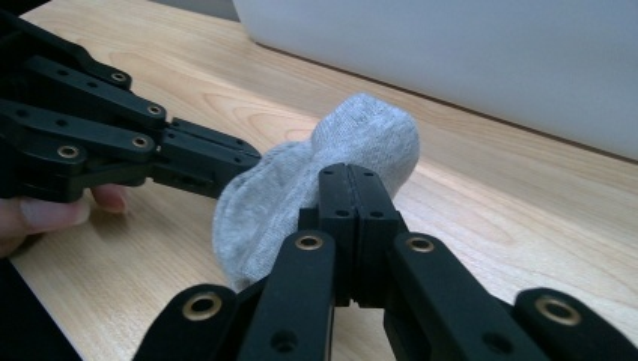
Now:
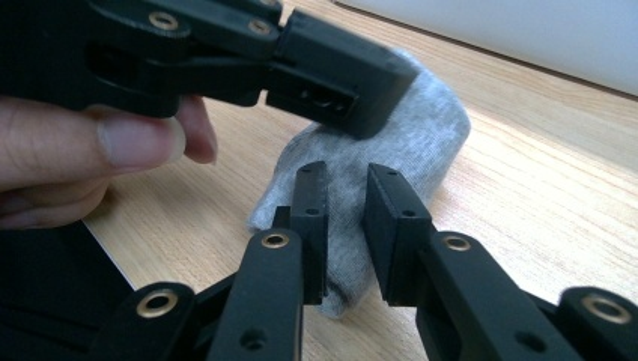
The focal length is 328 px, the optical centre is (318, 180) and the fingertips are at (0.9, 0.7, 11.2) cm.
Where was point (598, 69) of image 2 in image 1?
[467, 97]
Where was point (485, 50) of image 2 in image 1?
[379, 81]
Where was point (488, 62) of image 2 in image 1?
[381, 92]
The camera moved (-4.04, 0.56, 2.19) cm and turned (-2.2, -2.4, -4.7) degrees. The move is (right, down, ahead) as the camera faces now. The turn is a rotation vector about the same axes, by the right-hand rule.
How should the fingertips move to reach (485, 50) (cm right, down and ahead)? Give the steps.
Same point in image 1: (379, 81)
Lens distortion: small
Corrected for the turn = (379, 81) rotated by (2.2, 2.4, 4.7) degrees = (403, 72)
Disparity in x = 403 − 485 = -82 px
Pixels from centre = 403 − 318 = 85 px
Depth = (focal length × move right − pixels from centre × move ahead) ÷ disparity = (328 × (-4.04) − 85 × 2.19) ÷ (-82) = (-1325.12 − 186.15) ÷ (-82) = -1511.27 ÷ (-82) = 18.4 cm
Right of the camera = (x − centre x) × depth ÷ focal length = (485 − 318) × 18.4 ÷ 328 = 9.4 cm
Down from the camera = (y − centre y) × depth ÷ focal length = (50 − 180) × 18.4 ÷ 328 = -7.3 cm
From the fingertips = (right, down, depth) − fingertips = (9.4, -7.3, 18.4) − (0.9, 0.7, 11.2) = (8.5, -8.0, 7.2) cm
Between the fingers? no
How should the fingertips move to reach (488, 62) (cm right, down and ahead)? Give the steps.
Same point in image 1: (381, 92)
Lens distortion: small
Corrected for the turn = (381, 92) rotated by (2.2, 2.4, 4.7) degrees = (404, 84)
Disparity in x = 404 − 488 = -84 px
Pixels from centre = 404 − 318 = 86 px
Depth = (focal length × move right − pixels from centre × move ahead) ÷ disparity = (328 × (-4.04) − 86 × 2.19) ÷ (-84) = (-1325.12 − 188.34) ÷ (-84) = -1513.46 ÷ (-84) = 18.0 cm
Right of the camera = (x − centre x) × depth ÷ focal length = (488 − 318) × 18.0 ÷ 328 = 9.3 cm
Down from the camera = (y − centre y) × depth ÷ focal length = (62 − 180) × 18.0 ÷ 328 = -6.5 cm
From the fingertips = (right, down, depth) − fingertips = (9.3, -6.5, 18.0) − (0.9, 0.7, 11.2) = (8.4, -7.2, 6.8) cm
Between the fingers? no
